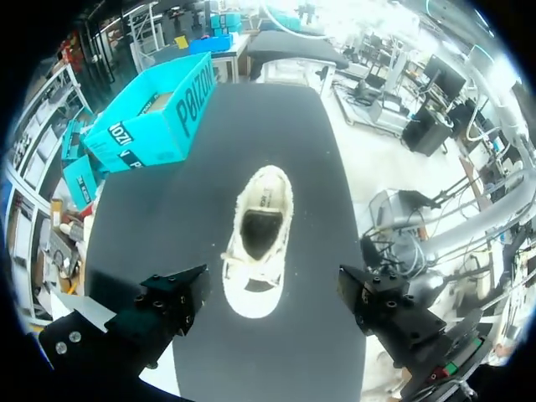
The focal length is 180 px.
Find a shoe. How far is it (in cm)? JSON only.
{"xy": [257, 238], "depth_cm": 24.3}
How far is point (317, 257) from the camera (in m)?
0.308
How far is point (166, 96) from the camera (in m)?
0.509
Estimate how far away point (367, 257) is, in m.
0.919
